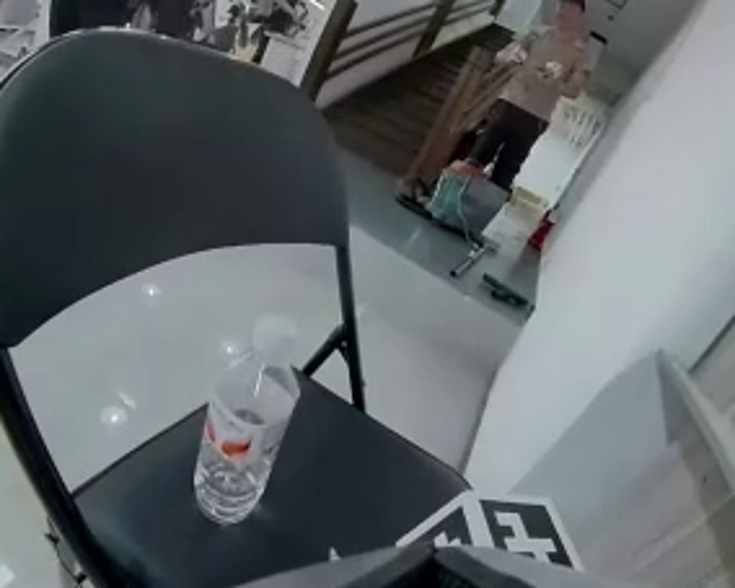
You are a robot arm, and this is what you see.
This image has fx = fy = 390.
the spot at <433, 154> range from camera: 330.5 cm.
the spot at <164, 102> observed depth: 29.8 cm.
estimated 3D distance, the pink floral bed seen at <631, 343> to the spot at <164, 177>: Not in view.
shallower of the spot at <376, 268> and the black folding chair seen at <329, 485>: The black folding chair seen at <329, 485>.
